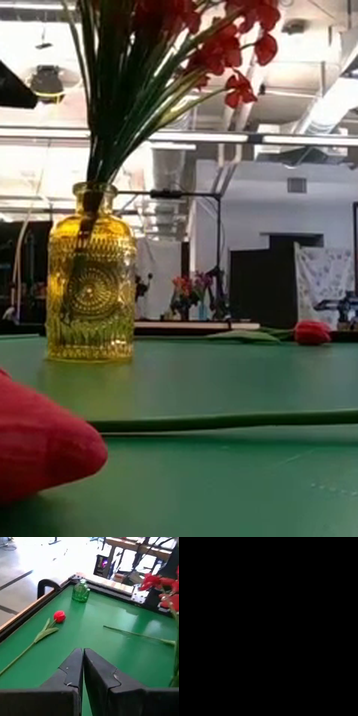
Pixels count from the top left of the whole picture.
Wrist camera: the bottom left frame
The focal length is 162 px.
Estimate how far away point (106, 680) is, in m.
0.063
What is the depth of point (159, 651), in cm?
48.8
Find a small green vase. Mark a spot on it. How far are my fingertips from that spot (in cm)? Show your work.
Where the fingertips would meet: at (82, 656), depth ≈ 11.0 cm
Small green vase: at (81, 591), depth ≈ 62.1 cm
Ahead = object depth − fingertip depth = 62.1 − 11.0 = 51.1 cm
Right of the fingertips ≈ 4.2 cm
Down from the fingertips ≈ -16.2 cm
Distance = √(ahead² + right² + down²) = √(51.1² + 4.2² + (-16.2)²) = 53.8 cm
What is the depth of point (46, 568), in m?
3.039
